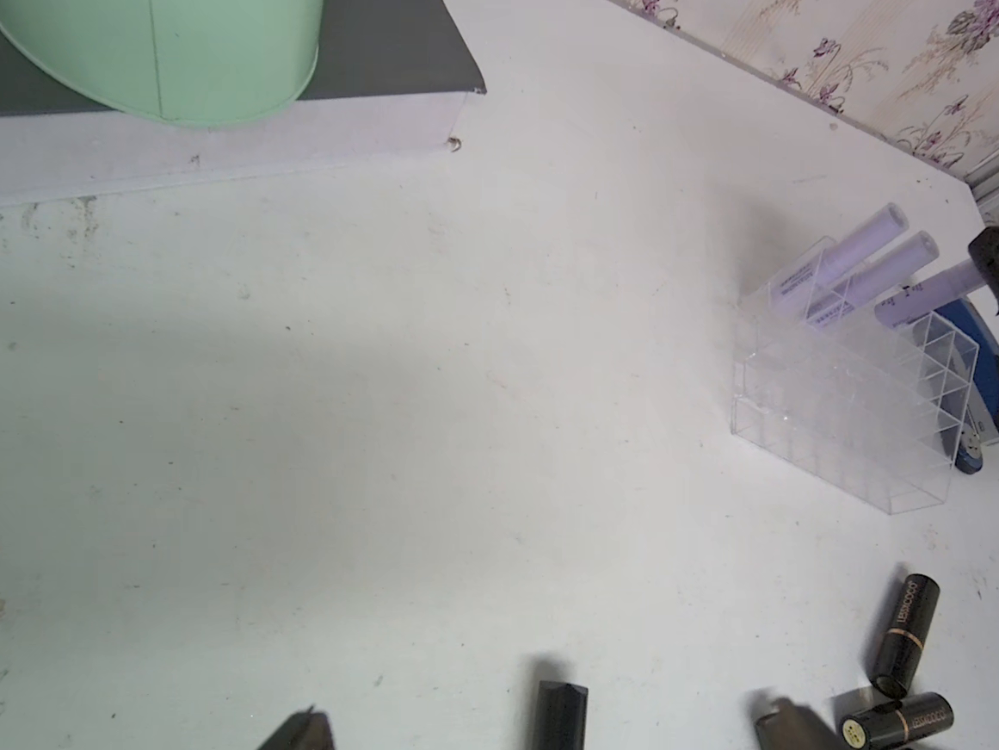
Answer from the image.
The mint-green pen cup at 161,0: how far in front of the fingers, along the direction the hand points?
14 cm
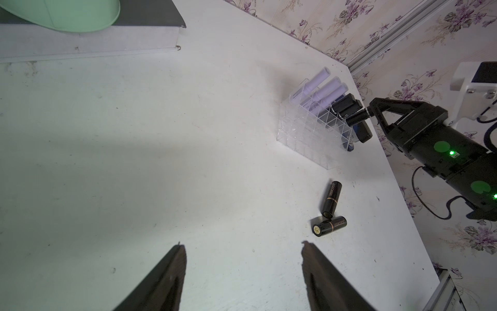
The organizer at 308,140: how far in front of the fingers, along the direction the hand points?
29 cm
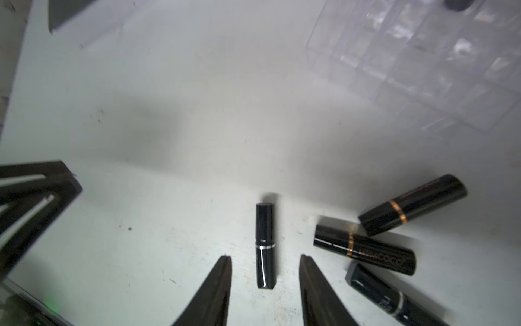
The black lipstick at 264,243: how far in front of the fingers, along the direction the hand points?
6 cm
